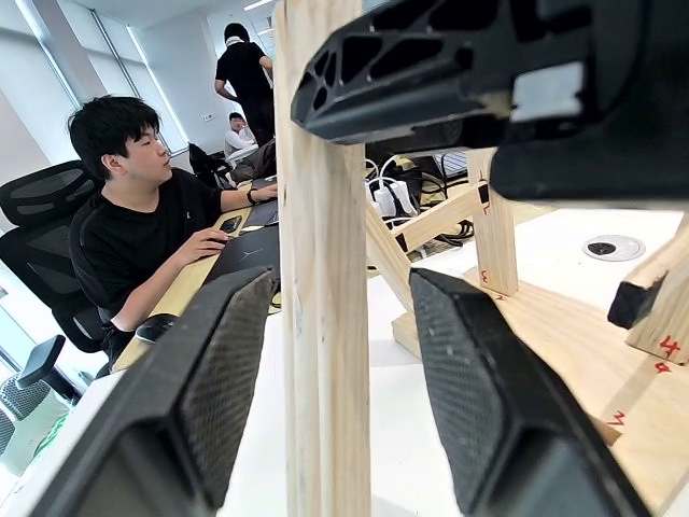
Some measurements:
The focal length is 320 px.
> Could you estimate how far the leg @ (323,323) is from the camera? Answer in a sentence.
It's 0.104m away.
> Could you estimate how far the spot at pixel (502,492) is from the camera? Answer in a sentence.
It's 0.055m away.
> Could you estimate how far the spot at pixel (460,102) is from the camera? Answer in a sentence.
It's 0.067m away.
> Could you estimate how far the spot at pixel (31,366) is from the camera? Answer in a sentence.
It's 0.954m away.
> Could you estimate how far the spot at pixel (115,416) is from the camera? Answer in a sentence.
It's 0.049m away.
